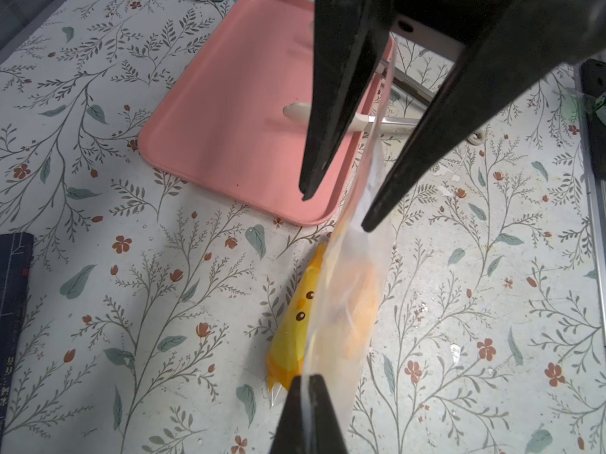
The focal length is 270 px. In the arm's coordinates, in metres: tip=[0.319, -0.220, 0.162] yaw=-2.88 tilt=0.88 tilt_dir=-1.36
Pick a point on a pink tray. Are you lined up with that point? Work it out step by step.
Pink tray: pixel (217, 136)
Where the gripper would land, going straight down: (296, 371)
Gap right in the image ≈ -0.089 m
Gap up in the image ≈ 0.224 m
Image right, in the arm's axes = (cos(yaw), sin(yaw)) = (cos(-2.88), sin(-2.88)) = (-0.966, -0.259)
Image up, in the arm's axes = (-sin(yaw), cos(yaw)) = (0.259, -0.966)
Move = gap right · image right + gap up · image up = -0.089 · (-0.966, -0.259) + 0.224 · (0.259, -0.966) = (0.144, -0.193) m
Target = tip + move = (0.319, -0.220) + (0.144, -0.193) = (0.463, -0.413) m
Distance to move = √(0.144² + (-0.193)²) = 0.241 m
Lined up (within 0.02 m)? 0.241 ≥ 0.02, so no
